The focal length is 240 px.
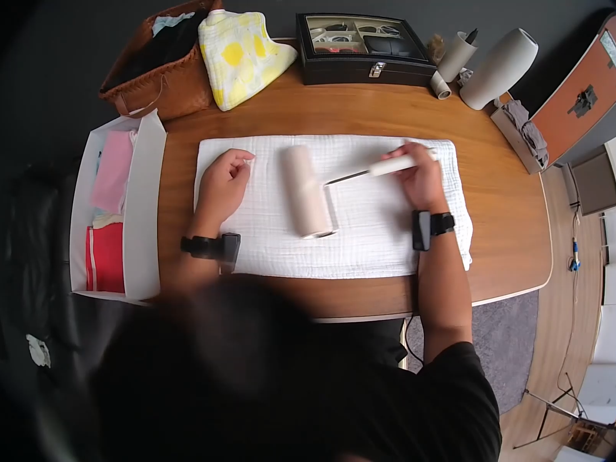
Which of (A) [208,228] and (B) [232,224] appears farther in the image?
(B) [232,224]

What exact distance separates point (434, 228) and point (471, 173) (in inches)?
8.89

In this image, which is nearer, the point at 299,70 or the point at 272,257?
the point at 272,257

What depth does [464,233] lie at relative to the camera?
0.410 metres

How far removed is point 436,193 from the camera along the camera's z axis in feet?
1.155

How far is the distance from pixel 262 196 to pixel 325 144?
0.513ft

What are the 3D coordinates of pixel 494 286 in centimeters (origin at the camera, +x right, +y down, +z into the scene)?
(43.1, 13.5, 41.4)

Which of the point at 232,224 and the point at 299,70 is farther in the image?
the point at 299,70

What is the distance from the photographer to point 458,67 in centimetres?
43.7

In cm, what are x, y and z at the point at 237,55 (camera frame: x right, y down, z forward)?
(-15.9, -36.9, 38.5)

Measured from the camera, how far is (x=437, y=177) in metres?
0.344

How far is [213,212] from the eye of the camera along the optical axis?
0.360 metres

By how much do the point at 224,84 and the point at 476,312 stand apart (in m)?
1.523

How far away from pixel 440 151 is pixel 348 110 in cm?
22.8

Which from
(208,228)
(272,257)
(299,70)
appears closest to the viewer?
(208,228)

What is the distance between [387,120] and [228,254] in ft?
1.421

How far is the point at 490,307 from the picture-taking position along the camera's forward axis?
105.5 cm

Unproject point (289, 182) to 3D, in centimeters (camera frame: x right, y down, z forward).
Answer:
(-3.2, -8.4, 40.7)

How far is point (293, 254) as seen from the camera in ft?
1.337

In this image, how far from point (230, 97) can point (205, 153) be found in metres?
0.138

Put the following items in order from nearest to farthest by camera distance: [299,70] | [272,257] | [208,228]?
[208,228] < [272,257] < [299,70]

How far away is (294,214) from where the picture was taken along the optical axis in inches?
15.81

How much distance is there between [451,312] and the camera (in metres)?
0.334
